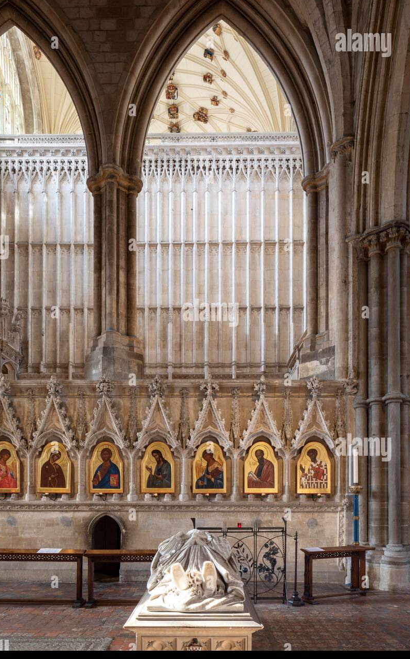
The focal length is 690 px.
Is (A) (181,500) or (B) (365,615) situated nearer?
(B) (365,615)

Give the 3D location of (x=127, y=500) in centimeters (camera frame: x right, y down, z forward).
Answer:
(-126, 277, 1123)

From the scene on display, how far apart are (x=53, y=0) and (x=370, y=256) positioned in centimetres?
778

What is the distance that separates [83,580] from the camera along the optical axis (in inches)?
407

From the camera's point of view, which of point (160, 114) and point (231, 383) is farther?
point (160, 114)

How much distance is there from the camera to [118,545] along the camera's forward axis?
39.3 ft

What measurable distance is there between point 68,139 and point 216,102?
8.24m

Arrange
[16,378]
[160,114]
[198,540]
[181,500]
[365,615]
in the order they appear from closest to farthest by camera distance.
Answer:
[198,540] → [365,615] → [181,500] → [16,378] → [160,114]

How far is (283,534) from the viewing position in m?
9.41

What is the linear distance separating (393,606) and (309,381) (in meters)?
3.66

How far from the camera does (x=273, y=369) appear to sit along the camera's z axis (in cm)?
2068

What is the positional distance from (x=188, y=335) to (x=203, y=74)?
1119cm

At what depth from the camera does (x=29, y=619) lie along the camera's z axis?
818 centimetres

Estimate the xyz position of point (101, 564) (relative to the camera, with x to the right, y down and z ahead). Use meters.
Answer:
(-1.76, 3.99, 11.76)

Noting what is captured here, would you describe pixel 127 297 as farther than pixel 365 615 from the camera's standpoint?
Yes

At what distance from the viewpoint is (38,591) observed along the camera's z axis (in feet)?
32.8

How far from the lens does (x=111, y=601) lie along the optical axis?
8988 millimetres

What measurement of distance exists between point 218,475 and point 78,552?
10.2ft

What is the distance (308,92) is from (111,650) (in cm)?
1043

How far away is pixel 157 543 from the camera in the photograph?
36.5 ft

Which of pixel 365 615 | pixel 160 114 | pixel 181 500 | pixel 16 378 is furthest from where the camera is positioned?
pixel 160 114

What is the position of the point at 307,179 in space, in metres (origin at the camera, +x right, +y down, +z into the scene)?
(1.94, -2.83, 13.14)

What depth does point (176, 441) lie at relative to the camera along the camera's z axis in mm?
11282
